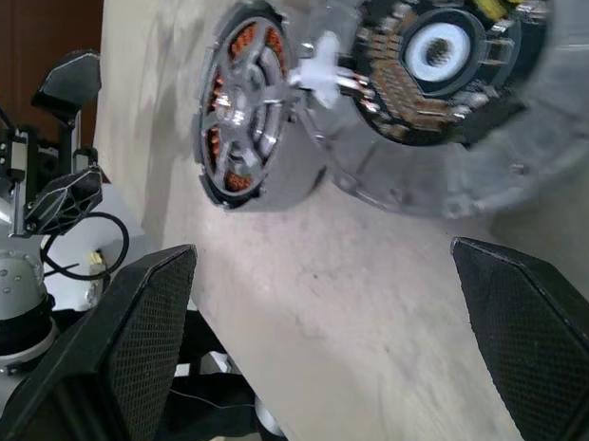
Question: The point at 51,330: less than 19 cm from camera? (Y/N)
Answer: N

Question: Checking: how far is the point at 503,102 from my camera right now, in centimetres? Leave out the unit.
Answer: 9.0

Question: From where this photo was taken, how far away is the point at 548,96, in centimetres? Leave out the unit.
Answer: 8.3

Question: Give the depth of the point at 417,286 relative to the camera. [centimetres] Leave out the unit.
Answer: 13.5

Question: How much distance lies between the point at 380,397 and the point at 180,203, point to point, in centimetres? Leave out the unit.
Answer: 22.8

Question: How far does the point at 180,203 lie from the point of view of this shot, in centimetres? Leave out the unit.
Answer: 31.5

